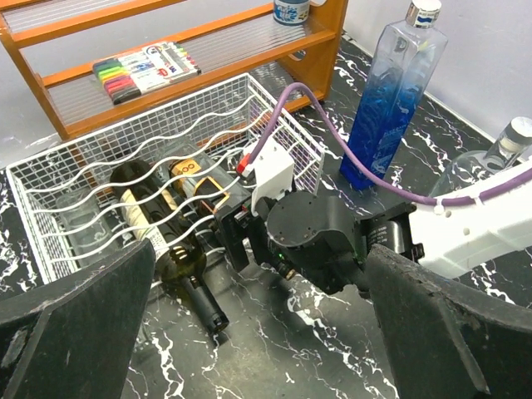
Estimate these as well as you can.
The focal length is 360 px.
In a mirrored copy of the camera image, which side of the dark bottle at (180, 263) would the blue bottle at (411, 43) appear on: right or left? left
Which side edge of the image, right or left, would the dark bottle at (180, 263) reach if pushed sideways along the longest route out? right
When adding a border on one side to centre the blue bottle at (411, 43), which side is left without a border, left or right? left
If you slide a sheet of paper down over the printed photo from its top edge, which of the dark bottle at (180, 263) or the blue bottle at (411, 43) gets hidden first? the blue bottle
